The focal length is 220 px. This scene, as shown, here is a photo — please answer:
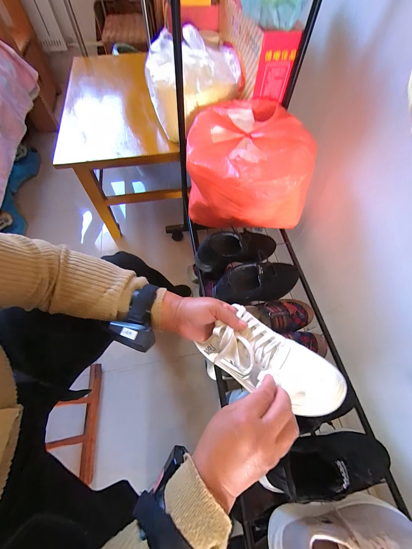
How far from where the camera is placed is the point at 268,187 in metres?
0.494

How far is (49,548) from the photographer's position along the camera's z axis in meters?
0.296

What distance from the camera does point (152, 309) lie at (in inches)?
12.92

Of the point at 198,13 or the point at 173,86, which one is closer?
the point at 173,86

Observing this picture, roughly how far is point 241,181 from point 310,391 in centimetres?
42.0

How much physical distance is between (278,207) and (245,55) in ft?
1.354

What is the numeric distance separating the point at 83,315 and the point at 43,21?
1.903 metres

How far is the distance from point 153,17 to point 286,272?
4.338ft

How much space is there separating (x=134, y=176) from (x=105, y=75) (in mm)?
542

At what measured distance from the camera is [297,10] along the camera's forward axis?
0.430m

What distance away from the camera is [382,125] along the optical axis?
523 millimetres

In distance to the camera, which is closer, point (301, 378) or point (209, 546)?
point (209, 546)

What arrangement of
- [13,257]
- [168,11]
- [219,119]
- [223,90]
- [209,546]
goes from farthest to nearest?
[168,11] > [223,90] > [219,119] > [13,257] > [209,546]

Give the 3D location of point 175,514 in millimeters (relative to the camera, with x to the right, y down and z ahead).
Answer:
(-29, 228, 204)

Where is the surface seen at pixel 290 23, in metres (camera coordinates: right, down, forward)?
(0.178, -0.529, 0.453)

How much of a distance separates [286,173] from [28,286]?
20.30 inches

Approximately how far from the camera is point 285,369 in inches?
11.29

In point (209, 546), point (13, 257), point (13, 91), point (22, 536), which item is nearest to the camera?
point (209, 546)

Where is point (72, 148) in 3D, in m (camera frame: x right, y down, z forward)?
(-0.807, -0.766, 1.305)

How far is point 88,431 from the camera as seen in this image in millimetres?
643

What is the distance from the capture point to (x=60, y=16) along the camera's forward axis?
1127mm

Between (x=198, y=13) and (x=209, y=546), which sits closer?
(x=209, y=546)

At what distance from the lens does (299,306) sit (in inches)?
21.28
